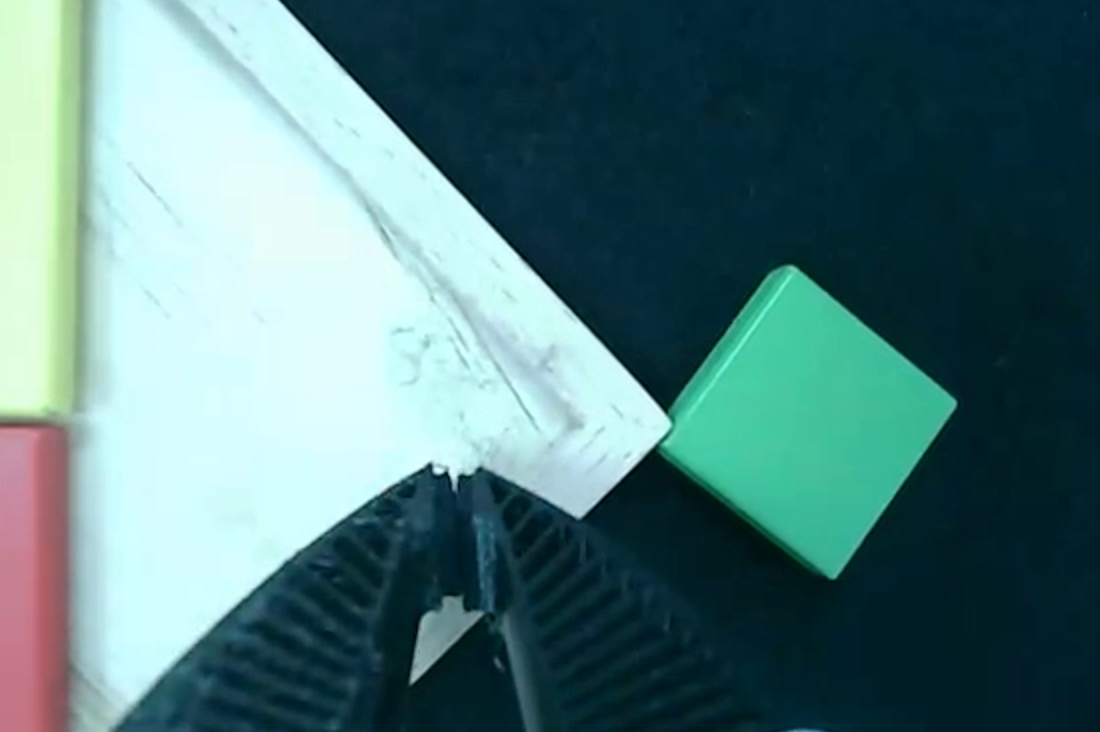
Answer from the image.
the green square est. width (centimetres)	3.7
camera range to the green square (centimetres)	14.2
